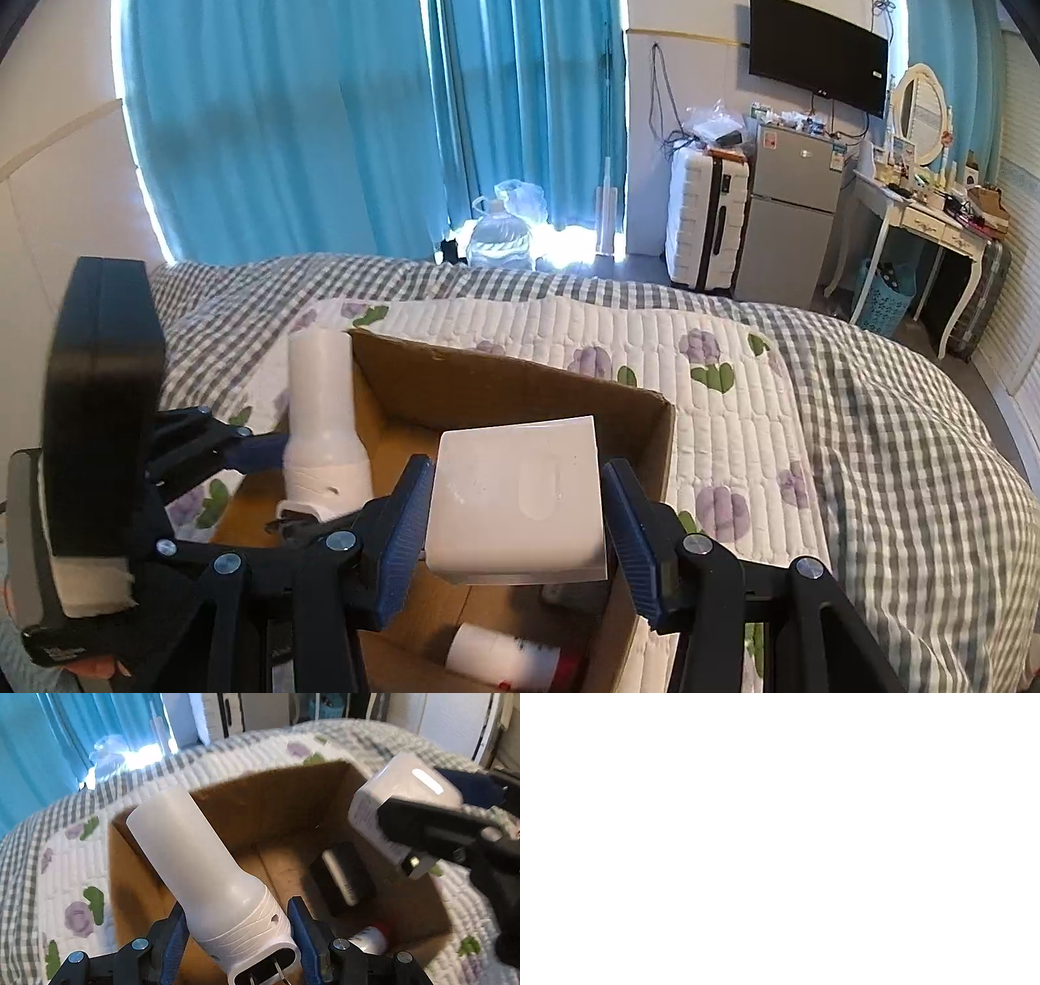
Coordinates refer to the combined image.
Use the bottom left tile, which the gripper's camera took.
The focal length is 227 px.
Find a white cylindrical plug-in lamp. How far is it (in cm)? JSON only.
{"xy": [208, 871], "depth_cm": 8.6}
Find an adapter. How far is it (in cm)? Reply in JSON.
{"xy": [397, 780], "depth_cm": 7.8}
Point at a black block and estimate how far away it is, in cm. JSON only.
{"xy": [344, 878], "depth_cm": 20.0}
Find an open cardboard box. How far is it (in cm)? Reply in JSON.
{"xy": [130, 878], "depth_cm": 15.3}
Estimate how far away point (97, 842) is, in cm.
26.8
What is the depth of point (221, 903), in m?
0.084
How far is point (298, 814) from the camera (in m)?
0.234
